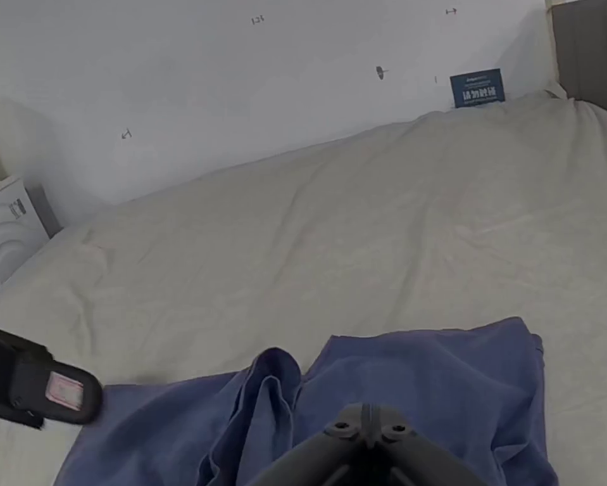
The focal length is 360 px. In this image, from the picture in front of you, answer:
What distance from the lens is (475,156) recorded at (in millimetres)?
578

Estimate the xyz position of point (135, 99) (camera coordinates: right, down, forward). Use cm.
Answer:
(-65.1, -53.3, 122.1)

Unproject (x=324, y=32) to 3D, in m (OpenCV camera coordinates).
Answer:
(0.043, -0.667, 1.025)

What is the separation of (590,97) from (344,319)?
906mm

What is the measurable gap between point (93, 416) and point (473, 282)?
33.2 cm

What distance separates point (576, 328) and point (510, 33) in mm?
1106

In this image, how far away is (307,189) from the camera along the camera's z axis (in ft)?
2.323

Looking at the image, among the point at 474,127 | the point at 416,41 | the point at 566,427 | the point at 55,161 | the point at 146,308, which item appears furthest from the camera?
the point at 55,161

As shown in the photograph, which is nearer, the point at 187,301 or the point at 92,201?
the point at 187,301

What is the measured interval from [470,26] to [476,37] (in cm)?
4.0

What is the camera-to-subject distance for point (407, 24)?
0.966m

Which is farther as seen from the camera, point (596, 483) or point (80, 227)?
point (80, 227)

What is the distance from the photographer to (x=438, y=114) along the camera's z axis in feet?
3.297

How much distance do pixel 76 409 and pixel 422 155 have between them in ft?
2.230

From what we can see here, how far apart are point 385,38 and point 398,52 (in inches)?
2.51

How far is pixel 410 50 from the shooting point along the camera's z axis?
100.4 centimetres

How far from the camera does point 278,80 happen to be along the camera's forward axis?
3.672ft

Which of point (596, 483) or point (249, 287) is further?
point (249, 287)

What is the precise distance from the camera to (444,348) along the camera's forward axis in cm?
21.5

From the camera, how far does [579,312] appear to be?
236 mm

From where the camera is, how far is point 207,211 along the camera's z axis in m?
0.806

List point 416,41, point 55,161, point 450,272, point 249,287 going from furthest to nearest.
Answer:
point 55,161 > point 416,41 > point 249,287 > point 450,272

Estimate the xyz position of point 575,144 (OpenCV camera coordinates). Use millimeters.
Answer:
(460, -176, 484)
